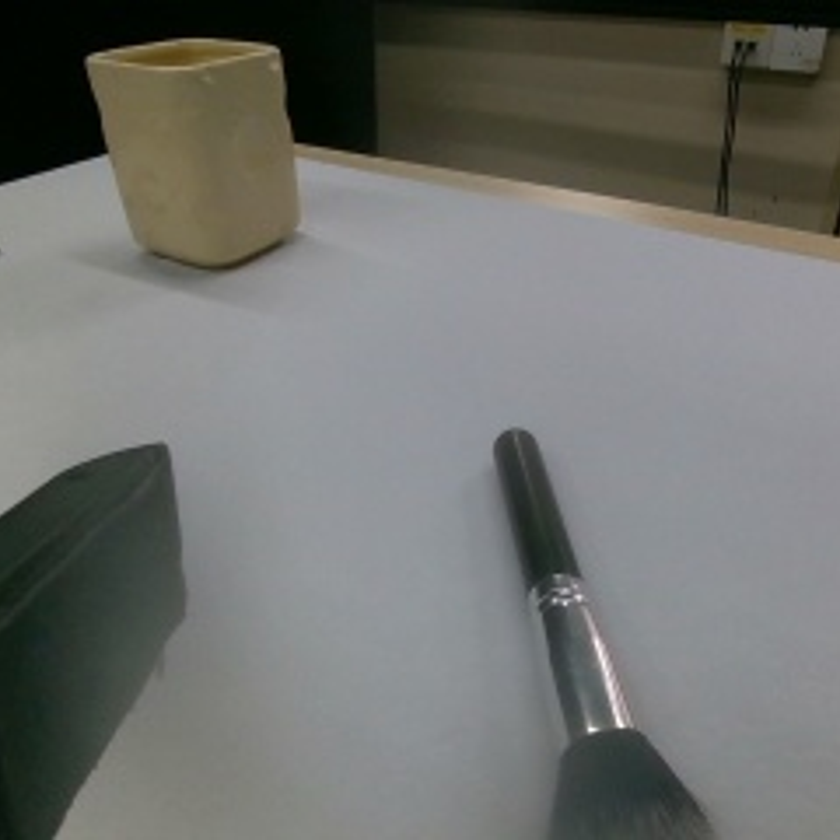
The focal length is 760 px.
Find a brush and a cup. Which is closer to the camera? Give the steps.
Brush: pixel (621, 799), depth ≈ 15.0 cm
Cup: pixel (190, 96), depth ≈ 37.7 cm
Compare the depths: 15.0 < 37.7
Closer: brush
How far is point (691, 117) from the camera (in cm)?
145.5
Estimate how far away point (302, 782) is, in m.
0.179
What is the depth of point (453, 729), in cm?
18.9
